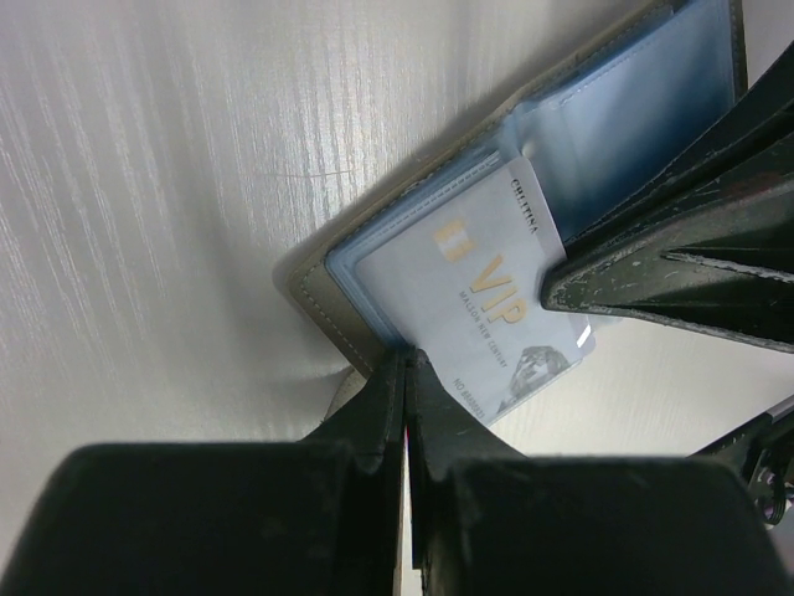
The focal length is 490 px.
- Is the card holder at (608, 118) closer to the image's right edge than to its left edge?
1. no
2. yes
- 2.
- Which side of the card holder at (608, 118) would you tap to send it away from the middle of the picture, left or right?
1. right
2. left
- 2.
